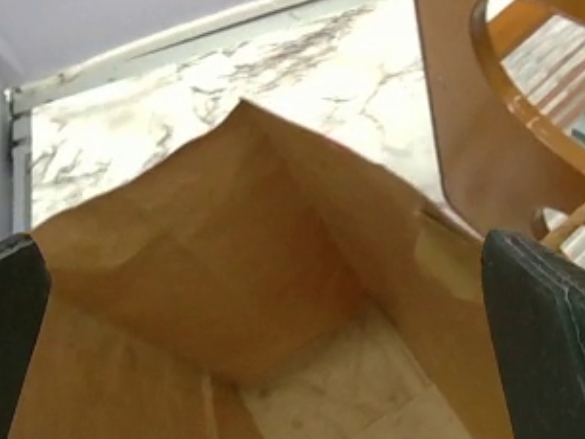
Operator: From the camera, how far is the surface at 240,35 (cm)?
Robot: 65.0 cm
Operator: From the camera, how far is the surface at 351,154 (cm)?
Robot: 25.6 cm
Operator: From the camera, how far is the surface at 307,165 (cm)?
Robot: 30.9 cm
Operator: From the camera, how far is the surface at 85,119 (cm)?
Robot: 64.9 cm
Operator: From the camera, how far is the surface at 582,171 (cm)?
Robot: 32.9 cm
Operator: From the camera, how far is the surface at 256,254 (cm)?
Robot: 36.6 cm
